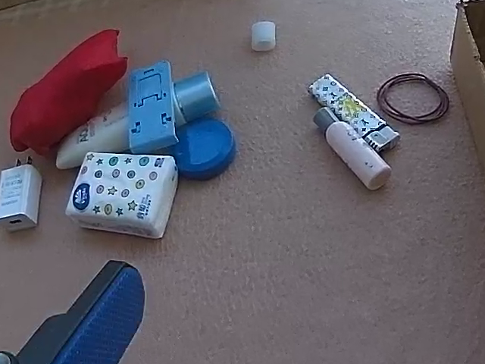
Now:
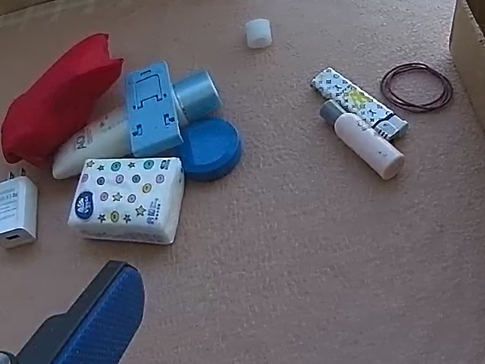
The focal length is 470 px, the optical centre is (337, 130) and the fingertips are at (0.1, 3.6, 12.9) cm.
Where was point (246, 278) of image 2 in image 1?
[228, 276]
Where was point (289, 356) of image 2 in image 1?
[261, 353]
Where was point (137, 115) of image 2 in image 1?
[137, 113]
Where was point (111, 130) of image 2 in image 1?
[113, 125]
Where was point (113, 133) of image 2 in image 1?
[114, 129]
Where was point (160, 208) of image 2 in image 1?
[151, 204]
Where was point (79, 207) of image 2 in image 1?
[76, 198]
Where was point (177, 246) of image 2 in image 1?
[166, 240]
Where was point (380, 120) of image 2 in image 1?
[371, 130]
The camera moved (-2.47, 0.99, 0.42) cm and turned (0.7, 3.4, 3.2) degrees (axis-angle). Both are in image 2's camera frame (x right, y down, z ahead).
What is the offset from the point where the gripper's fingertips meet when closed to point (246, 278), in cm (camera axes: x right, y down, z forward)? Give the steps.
Match in image 1: (228, 276)
Lens distortion: large, but it mostly cancels out here
Without the rotation = (228, 276) rotated by (-0.7, -3.4, -3.2) degrees = (206, 291)
Shift in x = 206 - 246 = -40 px
Pixels from centre = 206 - 337 = -131 px
Depth = (focal length · move right - pixels from centre · move ahead) / shift = (470 · (-2.47) - (-131) · 0.42) / (-40) = (-1160.9 - (-55.02)) / (-40) = -1105.88 / (-40) = 27.6 cm
Right of the camera ≈ -5.6 cm
Down from the camera ≈ 9.1 cm
From the fingertips = (right, down, depth) - fingertips = (-5.6, 9.1, 27.6) - (0.1, 3.6, 12.9) = (-5.7, 5.5, 14.7) cm
Would closing now pinch that exact spot? no
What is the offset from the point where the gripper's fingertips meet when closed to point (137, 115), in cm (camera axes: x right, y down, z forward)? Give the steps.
Match in image 1: (137, 113)
Lens distortion: large, but it mostly cancels out here
Without the rotation = (137, 113) rotated by (-0.7, -3.4, -3.2) degrees = (103, 131)
Shift in x = 103 - 137 = -34 px
Pixels from centre = 103 - 337 = -234 px
Depth = (focal length · move right - pixels from centre · move ahead) / shift = (470 · (-2.47) - (-234) · 0.42) / (-34) = (-1160.9 - (-98.28)) / (-34) = -1062.62 / (-34) = 31.3 cm
Right of the camera ≈ -14.2 cm
Down from the camera ≈ -1.0 cm
From the fingertips = (right, down, depth) - fingertips = (-14.2, -1.0, 31.3) - (0.1, 3.6, 12.9) = (-14.3, -4.6, 18.4) cm
Would closing now pinch that exact spot? no
